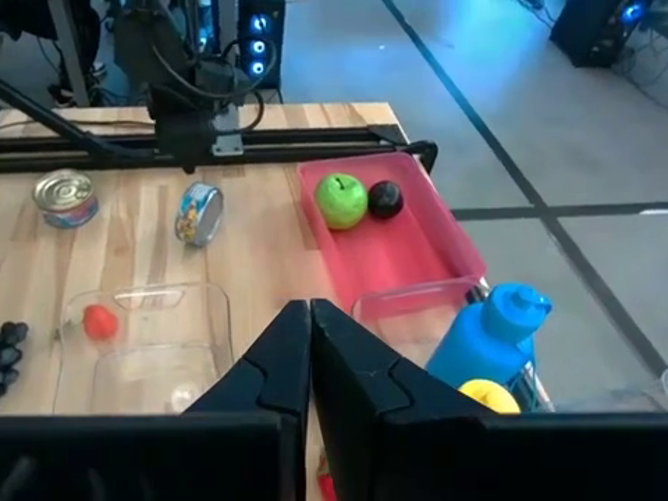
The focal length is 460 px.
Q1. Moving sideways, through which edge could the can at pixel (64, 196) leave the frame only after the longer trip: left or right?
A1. right

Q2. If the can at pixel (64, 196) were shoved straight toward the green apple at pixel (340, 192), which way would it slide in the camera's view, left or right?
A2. right

